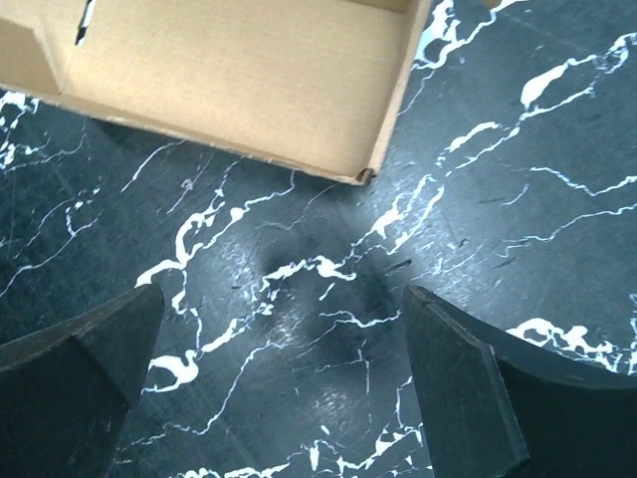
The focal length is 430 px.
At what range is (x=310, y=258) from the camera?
0.229 metres

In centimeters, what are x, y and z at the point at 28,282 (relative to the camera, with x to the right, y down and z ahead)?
(-17.0, 2.5, 24.4)

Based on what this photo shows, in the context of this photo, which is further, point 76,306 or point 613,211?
point 76,306

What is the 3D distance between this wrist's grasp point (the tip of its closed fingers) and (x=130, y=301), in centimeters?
4.8

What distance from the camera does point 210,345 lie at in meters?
0.235

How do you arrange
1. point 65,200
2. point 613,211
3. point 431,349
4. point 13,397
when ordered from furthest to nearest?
point 65,200
point 613,211
point 431,349
point 13,397

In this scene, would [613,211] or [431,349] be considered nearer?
[431,349]

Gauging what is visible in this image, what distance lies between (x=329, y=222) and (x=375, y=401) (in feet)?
0.320

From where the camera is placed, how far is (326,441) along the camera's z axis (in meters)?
0.230

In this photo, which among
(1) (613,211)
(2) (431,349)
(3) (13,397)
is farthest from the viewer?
(1) (613,211)

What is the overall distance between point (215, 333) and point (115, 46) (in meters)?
0.168

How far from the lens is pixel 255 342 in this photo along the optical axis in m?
0.233

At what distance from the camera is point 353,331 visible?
0.228 meters

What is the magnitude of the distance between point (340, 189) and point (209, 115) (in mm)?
82

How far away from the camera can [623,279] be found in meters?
0.216

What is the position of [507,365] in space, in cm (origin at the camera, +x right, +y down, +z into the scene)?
(3.4, 2.3, 7.9)

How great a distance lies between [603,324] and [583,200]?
0.062m

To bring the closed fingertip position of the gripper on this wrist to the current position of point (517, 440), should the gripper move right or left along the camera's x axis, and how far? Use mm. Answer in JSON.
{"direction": "right", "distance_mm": 48}

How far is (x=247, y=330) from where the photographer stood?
23.3cm

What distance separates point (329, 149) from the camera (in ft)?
0.744

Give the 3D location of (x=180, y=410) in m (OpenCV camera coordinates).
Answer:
(-0.077, 0.096, 0.237)

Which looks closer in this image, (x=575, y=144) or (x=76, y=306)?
(x=575, y=144)

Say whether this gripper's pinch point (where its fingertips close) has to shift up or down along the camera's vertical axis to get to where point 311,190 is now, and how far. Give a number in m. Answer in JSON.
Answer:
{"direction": "up", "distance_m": 0.045}

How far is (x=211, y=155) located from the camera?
0.765 ft

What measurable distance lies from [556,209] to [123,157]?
23.1 cm

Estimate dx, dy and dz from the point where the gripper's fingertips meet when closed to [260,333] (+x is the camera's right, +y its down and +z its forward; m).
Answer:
(-0.018, 0.032, 0.084)

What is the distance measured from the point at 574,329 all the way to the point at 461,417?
0.154 m
